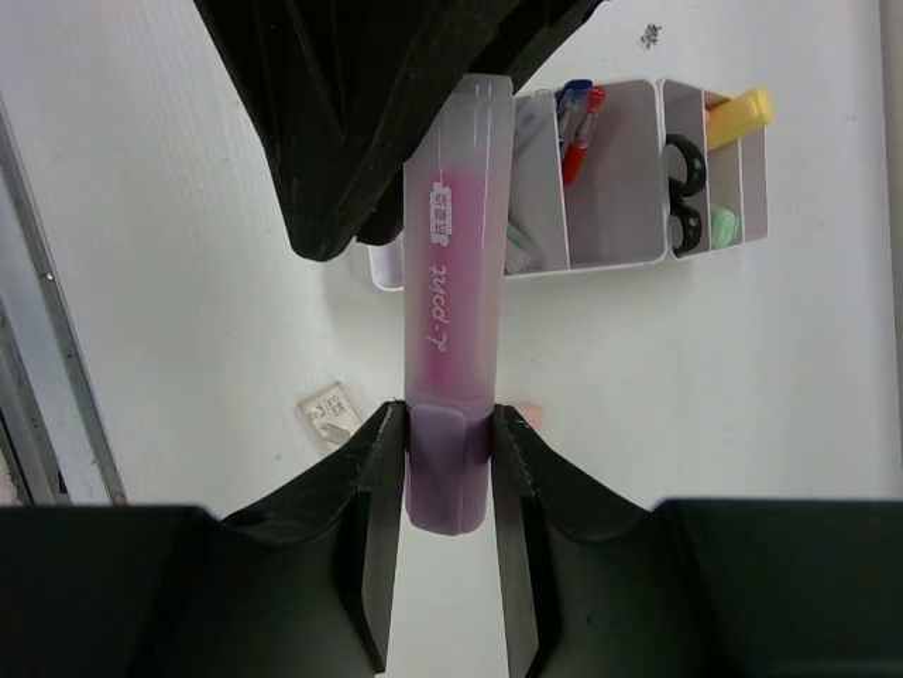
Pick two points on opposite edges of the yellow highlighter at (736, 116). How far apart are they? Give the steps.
Real size ≈ 2.3 cm
Edges: (729, 100), (744, 135)
Size in pixels = √((744 − 729)² + (135 − 100)²) = 38 px
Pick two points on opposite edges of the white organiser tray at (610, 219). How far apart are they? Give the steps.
Real size ≈ 9.5 cm
Edges: (623, 81), (642, 265)
Size in pixels = √((642 − 623)² + (265 − 81)²) = 185 px
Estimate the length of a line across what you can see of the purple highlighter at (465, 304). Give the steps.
Real size ≈ 2.2 cm
Edges: (406, 300), (499, 307)
Size in pixels = √((499 − 406)² + (307 − 300)²) = 93 px
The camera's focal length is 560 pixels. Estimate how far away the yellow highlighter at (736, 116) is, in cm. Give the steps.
Distance from the camera = focal length × real size ÷ size in pixels = 560 × 2.3 ÷ 38 = 33.9 cm
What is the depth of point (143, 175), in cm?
32.6
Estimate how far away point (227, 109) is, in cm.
33.7
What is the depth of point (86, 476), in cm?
33.4
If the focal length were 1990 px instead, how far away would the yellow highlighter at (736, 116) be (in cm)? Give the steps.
Distance from the camera = focal length × real size ÷ size in pixels = 1990 × 2.3 ÷ 38 = 120.4 cm
